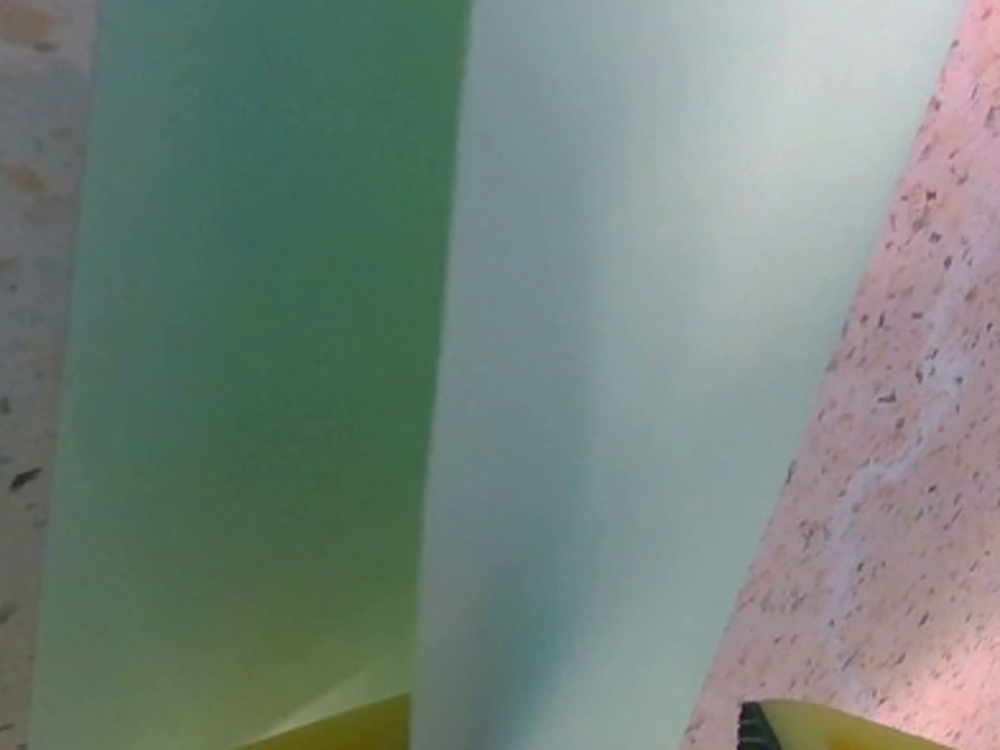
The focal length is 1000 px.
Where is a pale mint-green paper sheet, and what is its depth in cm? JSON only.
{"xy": [286, 1], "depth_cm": 6.7}
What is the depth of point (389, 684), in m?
0.10
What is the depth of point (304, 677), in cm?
9.6
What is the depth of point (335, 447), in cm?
8.6
